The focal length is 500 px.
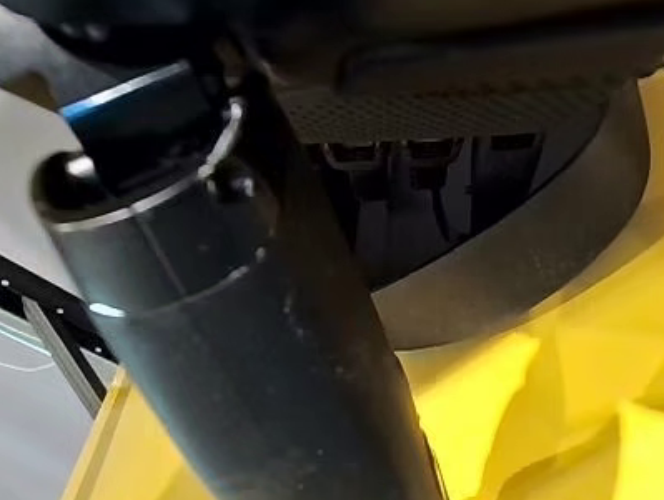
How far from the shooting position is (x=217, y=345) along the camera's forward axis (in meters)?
0.063

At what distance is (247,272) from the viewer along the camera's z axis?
0.062 metres

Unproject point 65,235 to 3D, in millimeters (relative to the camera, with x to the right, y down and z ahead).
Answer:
(-29, -1, 60)

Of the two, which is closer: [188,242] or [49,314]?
[188,242]

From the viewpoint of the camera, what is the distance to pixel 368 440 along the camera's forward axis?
72 mm

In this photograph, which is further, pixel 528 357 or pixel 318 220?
pixel 528 357

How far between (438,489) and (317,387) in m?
0.036

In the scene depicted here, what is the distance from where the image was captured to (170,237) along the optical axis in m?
0.058

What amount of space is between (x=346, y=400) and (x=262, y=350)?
1.5cm

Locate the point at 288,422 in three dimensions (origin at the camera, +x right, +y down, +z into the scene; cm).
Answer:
(-0.6, 2.4, 6.7)

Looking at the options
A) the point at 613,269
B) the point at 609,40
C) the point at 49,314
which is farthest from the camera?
the point at 49,314

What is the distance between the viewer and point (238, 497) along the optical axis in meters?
0.072

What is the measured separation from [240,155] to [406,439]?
0.165ft

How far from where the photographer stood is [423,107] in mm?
64

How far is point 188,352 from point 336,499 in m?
0.031

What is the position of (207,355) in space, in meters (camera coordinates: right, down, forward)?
(-0.016, 0.013, 0.064)

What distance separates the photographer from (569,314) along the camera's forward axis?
15.4 centimetres

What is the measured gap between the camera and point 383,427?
0.074 m

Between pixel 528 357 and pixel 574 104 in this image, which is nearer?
pixel 574 104

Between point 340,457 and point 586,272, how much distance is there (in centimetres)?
12.0

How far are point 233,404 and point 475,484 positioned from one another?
10.5cm

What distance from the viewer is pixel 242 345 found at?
0.209 ft

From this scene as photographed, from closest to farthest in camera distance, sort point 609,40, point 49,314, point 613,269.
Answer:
1. point 609,40
2. point 613,269
3. point 49,314
